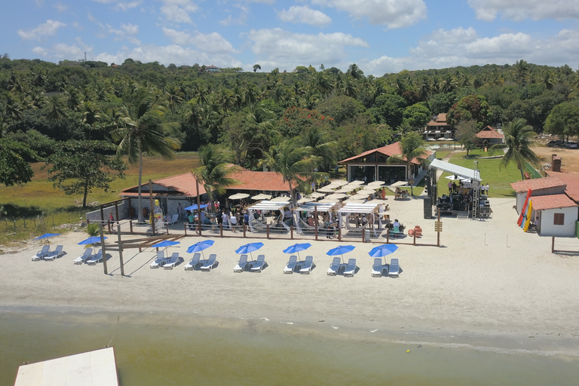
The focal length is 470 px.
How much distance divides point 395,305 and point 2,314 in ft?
50.6

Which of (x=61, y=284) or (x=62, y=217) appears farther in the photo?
(x=62, y=217)

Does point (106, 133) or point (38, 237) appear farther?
point (106, 133)

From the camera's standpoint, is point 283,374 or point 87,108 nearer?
point 283,374

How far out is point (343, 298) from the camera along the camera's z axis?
1781cm

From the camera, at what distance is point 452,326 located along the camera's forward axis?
616 inches

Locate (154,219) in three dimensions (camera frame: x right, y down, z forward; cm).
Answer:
(-801, 154, 2756)

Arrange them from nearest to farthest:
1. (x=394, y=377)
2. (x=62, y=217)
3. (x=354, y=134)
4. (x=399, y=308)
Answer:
(x=394, y=377) < (x=399, y=308) < (x=62, y=217) < (x=354, y=134)

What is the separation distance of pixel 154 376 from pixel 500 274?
13910mm

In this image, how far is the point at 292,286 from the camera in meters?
19.2

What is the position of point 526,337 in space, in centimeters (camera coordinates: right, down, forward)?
(756, 460, 1485)

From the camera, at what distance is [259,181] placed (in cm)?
3422

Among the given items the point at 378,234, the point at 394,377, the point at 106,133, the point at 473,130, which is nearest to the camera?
the point at 394,377

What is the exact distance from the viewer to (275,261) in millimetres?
21891

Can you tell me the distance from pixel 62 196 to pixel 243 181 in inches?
749

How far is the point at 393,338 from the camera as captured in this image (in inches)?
600

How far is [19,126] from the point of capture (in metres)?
72.2

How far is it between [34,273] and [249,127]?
1161 inches

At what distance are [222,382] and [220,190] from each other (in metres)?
16.3

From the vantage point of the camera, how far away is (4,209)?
115 feet

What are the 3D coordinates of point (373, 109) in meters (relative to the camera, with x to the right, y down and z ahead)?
(14.02, -13.89, 77.69)

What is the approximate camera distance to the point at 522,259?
68.3 ft

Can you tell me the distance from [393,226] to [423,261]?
163 inches
